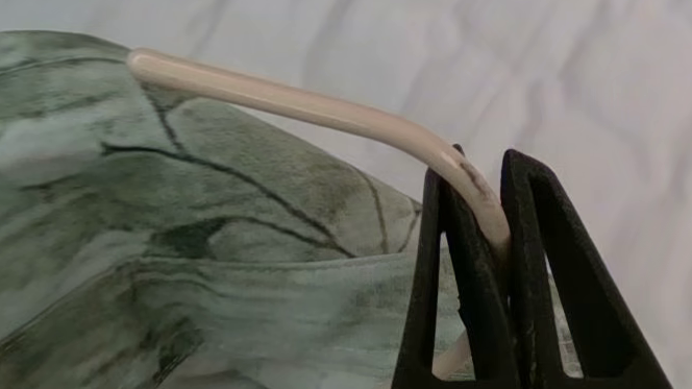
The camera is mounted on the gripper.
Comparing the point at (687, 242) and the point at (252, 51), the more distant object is the point at (252, 51).
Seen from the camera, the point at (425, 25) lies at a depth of 331 mm.
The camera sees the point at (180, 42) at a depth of 379 mm.
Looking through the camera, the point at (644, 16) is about 292 mm away.
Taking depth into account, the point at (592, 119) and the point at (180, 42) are 222 mm apart.
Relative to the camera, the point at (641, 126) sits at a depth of 284 mm.
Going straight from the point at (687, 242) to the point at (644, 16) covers 105 mm.
